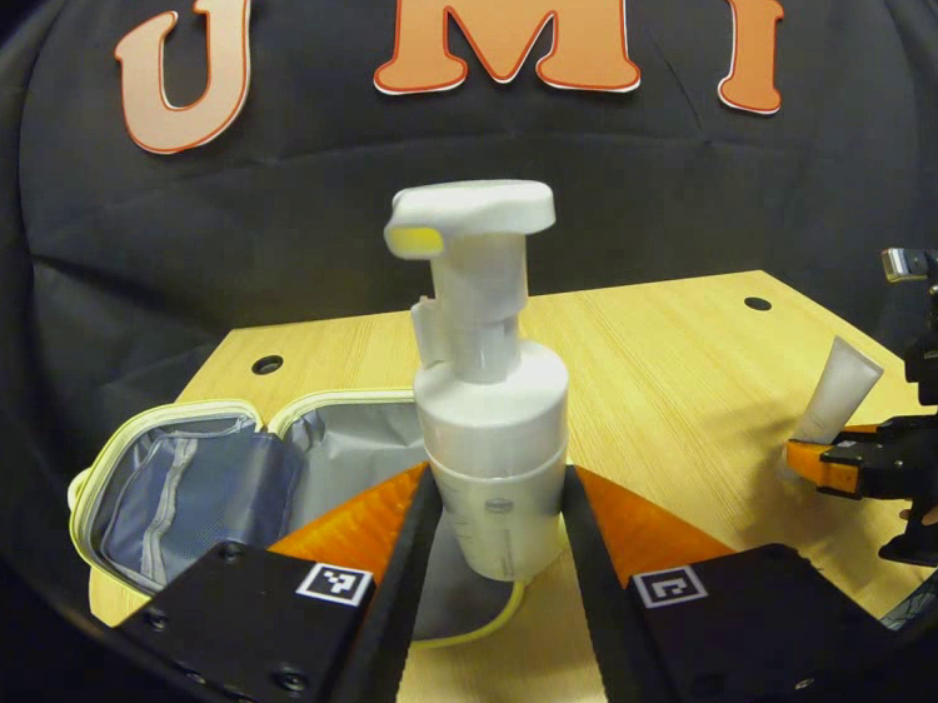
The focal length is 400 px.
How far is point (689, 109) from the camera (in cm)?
53.1
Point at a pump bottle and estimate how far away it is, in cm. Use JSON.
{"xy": [485, 412], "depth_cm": 9.9}
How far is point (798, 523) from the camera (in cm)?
25.2
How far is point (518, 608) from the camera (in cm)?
22.2
